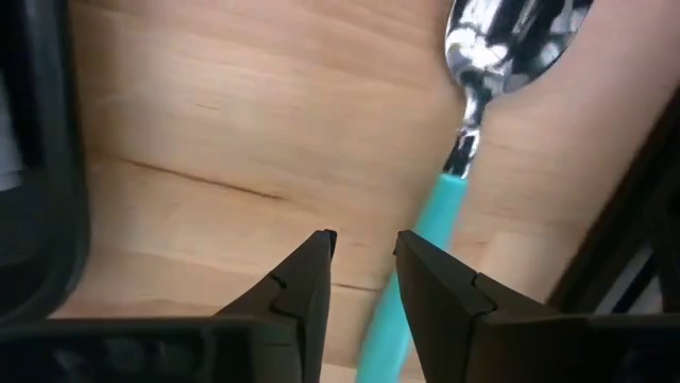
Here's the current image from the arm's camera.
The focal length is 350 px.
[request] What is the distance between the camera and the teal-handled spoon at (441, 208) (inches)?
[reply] 5.2 inches
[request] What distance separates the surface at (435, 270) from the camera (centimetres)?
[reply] 7.6 centimetres
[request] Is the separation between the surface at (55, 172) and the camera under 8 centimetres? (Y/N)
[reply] N
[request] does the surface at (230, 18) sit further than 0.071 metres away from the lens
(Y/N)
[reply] Y
